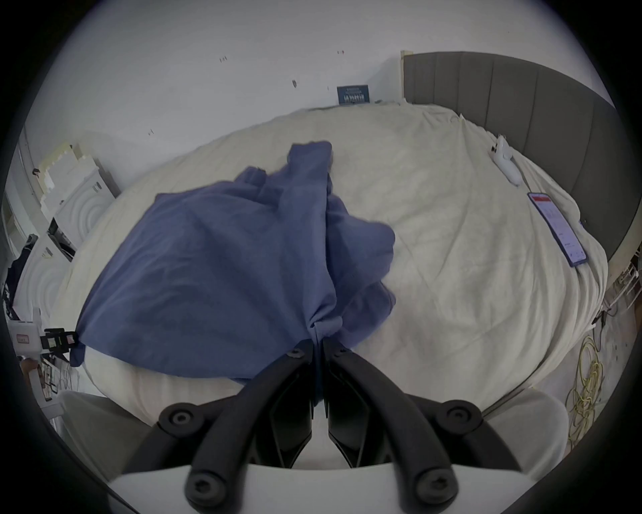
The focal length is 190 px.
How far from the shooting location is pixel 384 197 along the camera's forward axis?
235 millimetres

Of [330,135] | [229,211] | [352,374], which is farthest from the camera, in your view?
[330,135]

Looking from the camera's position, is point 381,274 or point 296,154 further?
point 296,154

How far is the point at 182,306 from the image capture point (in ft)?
0.560

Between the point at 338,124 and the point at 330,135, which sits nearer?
the point at 330,135

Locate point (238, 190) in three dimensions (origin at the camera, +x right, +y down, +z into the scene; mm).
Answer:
(-130, -105, 267)

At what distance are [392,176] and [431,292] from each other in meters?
0.191

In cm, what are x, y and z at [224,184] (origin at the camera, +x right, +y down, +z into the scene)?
(-16.1, -12.2, 27.6)

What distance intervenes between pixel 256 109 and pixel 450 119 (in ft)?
3.102

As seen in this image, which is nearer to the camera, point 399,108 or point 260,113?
point 399,108

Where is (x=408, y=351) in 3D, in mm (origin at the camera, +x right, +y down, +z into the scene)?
(68, 73, 126)

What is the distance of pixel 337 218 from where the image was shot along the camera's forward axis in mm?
192

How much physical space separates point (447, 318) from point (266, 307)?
0.159 m

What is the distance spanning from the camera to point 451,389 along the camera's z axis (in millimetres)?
99

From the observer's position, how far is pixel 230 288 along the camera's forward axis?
179 millimetres

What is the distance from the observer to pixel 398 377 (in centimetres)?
11.6

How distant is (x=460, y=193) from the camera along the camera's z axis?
0.715ft

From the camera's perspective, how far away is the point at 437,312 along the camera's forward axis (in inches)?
5.47

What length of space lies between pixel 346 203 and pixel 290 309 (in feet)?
0.501

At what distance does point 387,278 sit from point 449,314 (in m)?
0.067

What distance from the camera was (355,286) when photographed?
151 millimetres

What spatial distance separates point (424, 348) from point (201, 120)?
4.399 feet

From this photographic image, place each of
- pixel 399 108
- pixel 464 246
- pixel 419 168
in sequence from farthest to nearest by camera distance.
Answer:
pixel 399 108, pixel 419 168, pixel 464 246
